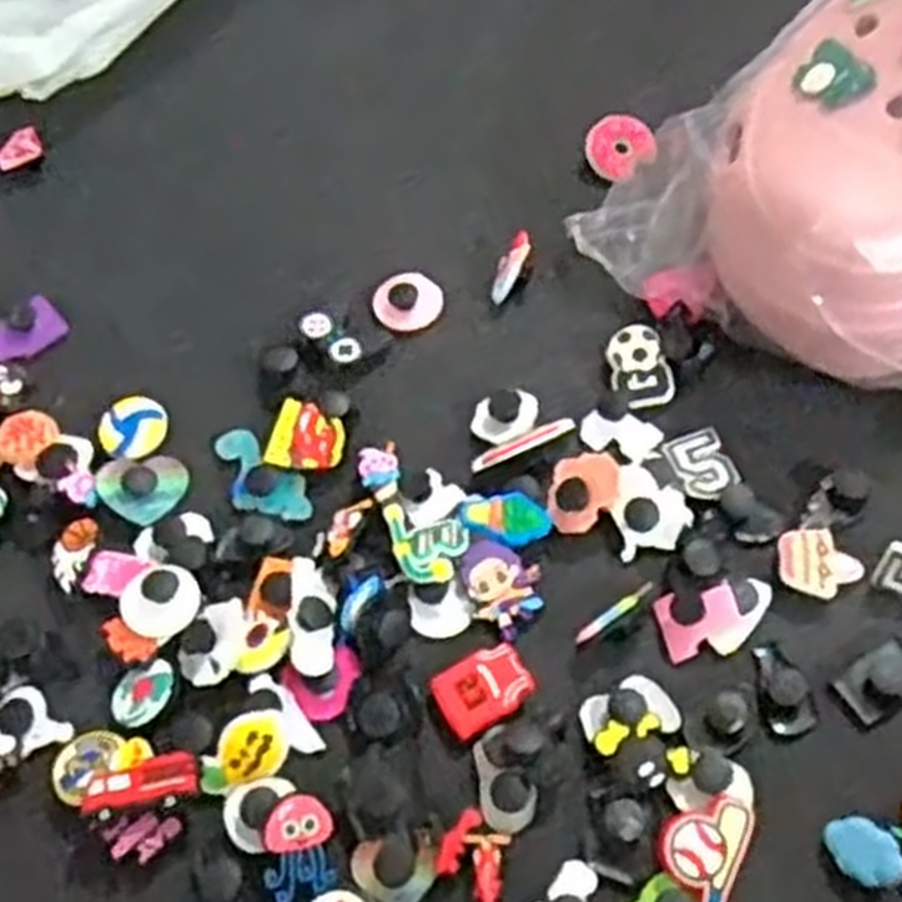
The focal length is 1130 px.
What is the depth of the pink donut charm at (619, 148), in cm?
46.6
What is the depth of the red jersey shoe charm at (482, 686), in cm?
34.5
